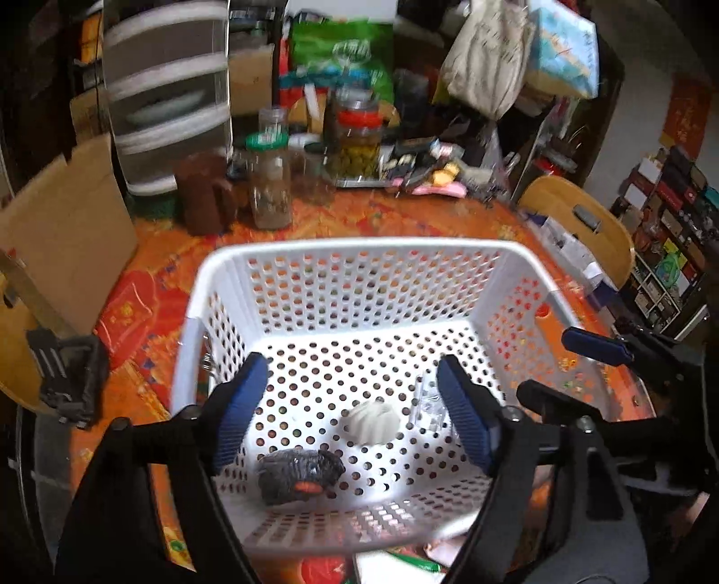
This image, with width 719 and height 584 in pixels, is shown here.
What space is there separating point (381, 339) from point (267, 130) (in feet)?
1.367

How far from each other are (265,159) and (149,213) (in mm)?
275

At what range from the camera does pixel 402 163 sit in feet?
1.759

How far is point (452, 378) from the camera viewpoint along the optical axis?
0.101 m

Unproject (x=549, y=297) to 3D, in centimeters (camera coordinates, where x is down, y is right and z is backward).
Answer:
(1.2, 18.8, -21.3)

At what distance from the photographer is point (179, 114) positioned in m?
0.335

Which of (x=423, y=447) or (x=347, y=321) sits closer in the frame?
(x=423, y=447)

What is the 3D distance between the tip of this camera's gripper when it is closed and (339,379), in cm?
14.3

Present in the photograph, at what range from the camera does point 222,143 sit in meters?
0.418

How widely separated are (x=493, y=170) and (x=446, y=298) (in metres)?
0.708

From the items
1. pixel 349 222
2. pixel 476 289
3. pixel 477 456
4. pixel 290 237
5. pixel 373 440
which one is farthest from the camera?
pixel 349 222

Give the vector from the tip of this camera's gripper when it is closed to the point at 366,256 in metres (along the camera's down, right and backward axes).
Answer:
(-0.058, 0.012, -0.106)

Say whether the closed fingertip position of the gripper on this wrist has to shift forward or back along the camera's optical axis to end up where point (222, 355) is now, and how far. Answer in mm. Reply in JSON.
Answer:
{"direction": "forward", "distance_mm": 66}

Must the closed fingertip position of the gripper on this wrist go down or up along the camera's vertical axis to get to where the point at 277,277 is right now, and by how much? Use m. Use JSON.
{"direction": "up", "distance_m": 0.041}

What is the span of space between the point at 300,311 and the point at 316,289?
33mm

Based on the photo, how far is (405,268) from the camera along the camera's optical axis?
0.835 feet

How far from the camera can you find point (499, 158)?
752 mm

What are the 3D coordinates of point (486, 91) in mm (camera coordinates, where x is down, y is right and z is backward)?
(-554, 389, -583)

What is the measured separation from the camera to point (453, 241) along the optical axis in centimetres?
24.3

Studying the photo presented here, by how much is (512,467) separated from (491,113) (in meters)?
0.879

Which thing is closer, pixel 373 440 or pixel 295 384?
pixel 373 440

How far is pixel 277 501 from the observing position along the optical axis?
0.516 ft

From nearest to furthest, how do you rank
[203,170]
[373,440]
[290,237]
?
[373,440] < [203,170] < [290,237]

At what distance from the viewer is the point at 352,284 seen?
0.257m

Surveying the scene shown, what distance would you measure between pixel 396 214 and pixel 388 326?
26.0cm

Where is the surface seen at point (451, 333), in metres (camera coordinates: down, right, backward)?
(0.059, 0.121, -0.317)

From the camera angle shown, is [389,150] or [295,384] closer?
[295,384]
